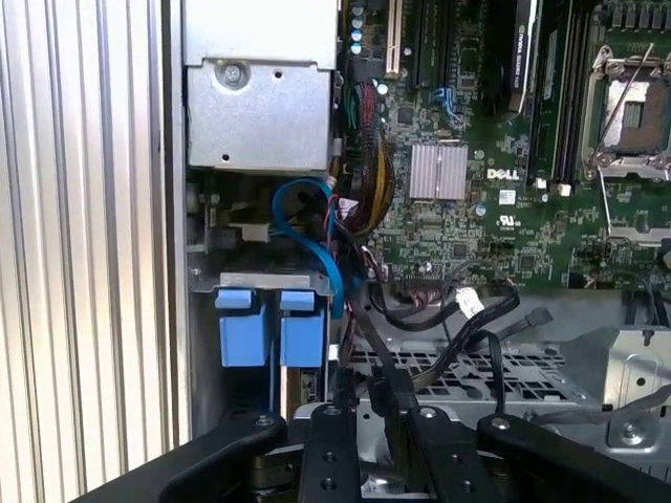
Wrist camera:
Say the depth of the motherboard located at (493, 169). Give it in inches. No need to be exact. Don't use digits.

thirteen inches

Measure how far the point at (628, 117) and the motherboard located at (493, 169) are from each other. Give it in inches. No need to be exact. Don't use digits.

four inches

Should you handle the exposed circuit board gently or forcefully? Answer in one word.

Gently

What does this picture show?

Your black gripper is over an open computer case containing a circuit board, bundled cables, metal housings and blue plastic parts, beside a ridged light-colored surface.

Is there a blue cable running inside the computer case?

Yes, a flat blue cable curves through the inside of the case.

